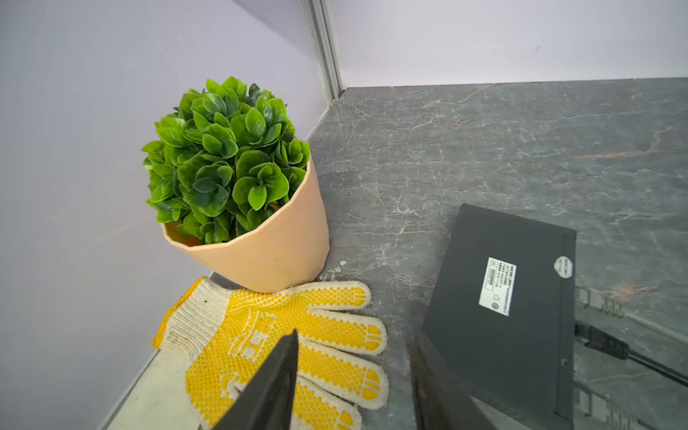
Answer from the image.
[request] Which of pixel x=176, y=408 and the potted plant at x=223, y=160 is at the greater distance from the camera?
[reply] Pixel x=176, y=408, I'd say.
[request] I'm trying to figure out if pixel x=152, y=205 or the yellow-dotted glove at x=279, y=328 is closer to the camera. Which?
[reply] Pixel x=152, y=205 is in front.
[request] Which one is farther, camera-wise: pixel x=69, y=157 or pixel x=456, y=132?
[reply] The farther one is pixel x=456, y=132.
